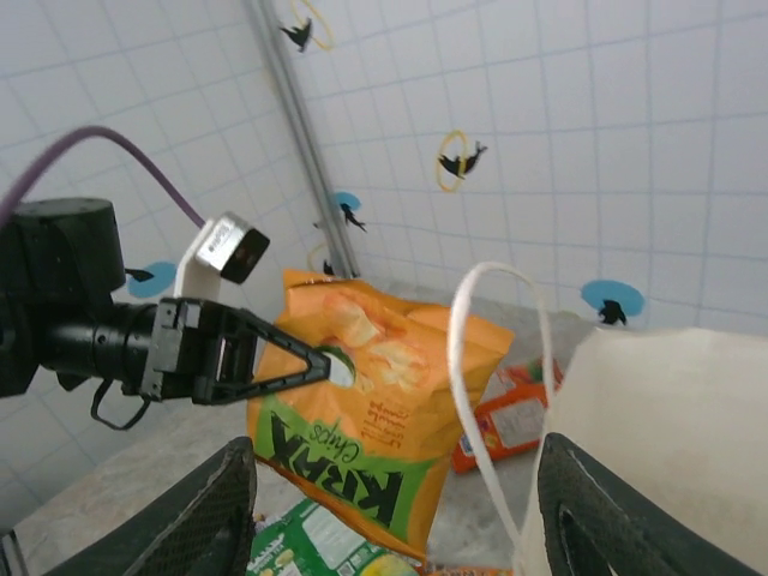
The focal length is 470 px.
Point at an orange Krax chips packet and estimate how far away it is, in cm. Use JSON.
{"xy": [364, 438], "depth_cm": 29.6}
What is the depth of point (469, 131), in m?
0.695
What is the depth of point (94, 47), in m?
0.667
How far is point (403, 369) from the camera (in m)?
0.285
